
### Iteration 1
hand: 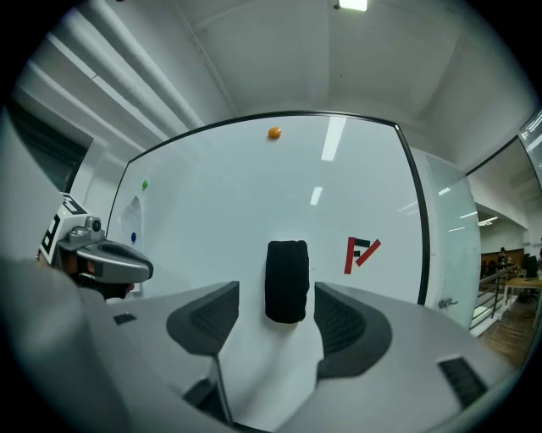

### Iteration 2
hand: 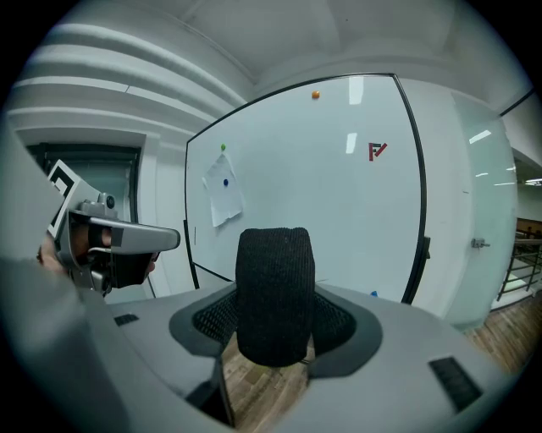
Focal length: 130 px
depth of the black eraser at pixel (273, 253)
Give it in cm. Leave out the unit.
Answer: 9.3
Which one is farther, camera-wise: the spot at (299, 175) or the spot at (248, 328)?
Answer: spot at (299, 175)
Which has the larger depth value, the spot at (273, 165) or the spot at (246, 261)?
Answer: spot at (273, 165)
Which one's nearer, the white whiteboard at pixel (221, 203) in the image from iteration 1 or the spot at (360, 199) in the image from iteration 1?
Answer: spot at (360, 199) in the image from iteration 1
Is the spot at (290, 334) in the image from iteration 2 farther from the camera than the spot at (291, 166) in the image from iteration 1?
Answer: no
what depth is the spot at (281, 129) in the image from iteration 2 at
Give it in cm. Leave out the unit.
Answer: 42.5
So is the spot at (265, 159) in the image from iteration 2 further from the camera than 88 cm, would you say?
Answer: no
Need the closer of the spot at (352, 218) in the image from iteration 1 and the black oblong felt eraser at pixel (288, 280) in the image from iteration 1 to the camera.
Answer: black oblong felt eraser at pixel (288, 280) in the image from iteration 1
